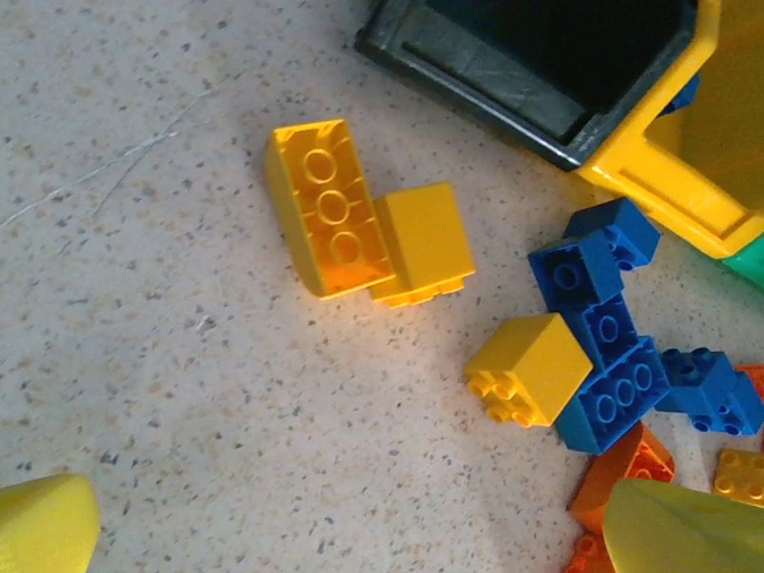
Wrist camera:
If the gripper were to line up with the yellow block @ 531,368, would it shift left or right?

Right

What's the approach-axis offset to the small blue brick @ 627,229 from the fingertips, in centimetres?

Roughly 17.6 centimetres

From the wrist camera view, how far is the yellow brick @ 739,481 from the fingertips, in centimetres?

Roughly 31.7 centimetres

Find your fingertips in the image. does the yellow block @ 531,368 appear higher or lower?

Higher

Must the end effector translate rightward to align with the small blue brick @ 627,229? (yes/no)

Yes

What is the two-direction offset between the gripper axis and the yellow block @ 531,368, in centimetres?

Right by 7.5 centimetres, down by 4.3 centimetres

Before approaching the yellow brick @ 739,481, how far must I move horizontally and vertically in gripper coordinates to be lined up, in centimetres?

Right by 23.0 centimetres, down by 15.0 centimetres

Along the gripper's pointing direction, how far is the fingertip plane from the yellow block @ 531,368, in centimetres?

Roughly 11.4 centimetres

